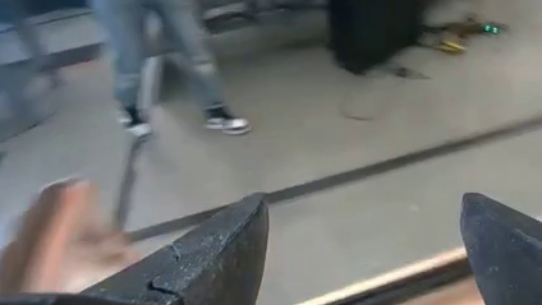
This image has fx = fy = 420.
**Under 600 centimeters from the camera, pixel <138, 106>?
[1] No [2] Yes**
2

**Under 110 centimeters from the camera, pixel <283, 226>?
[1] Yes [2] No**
2

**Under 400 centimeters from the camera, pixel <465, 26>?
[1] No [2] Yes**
2

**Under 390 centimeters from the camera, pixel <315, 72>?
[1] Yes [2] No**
1

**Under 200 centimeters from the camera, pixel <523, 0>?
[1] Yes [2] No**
2

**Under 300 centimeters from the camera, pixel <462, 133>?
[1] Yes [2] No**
1

